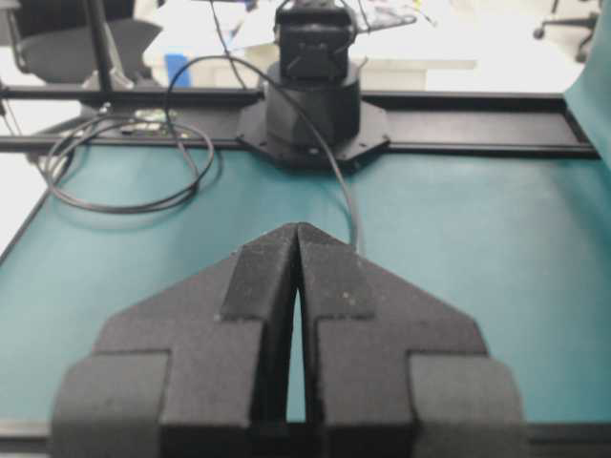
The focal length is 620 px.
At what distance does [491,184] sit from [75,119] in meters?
0.594

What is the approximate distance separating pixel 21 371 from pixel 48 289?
4.09 inches

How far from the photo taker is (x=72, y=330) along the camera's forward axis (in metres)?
0.530

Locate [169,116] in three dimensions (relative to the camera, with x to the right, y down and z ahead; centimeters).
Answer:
(-19.0, -17.4, 89.0)

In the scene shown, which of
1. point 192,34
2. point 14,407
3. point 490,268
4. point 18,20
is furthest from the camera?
point 18,20

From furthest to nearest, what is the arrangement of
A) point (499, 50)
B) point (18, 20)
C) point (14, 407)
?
point (499, 50)
point (18, 20)
point (14, 407)

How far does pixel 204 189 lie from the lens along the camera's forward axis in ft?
2.420

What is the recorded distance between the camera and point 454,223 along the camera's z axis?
67.6cm

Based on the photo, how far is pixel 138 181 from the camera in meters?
0.743

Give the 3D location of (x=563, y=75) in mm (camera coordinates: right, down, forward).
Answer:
(1301, -806, 3082)

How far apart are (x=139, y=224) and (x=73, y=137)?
0.702 ft

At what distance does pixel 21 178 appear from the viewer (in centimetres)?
74.6

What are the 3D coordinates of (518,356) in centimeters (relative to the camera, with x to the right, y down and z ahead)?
(18.2, 10.0, 52.1)

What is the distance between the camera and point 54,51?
1.749 meters

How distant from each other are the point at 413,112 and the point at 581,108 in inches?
8.62

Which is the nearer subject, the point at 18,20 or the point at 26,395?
the point at 26,395

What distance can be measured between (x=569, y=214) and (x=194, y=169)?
44.0 centimetres

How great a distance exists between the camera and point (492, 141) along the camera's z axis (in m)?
0.802

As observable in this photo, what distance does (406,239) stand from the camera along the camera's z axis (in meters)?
0.649

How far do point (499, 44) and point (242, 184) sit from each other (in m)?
3.085

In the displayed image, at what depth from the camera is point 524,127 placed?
33.21 inches

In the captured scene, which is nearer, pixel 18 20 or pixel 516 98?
pixel 516 98
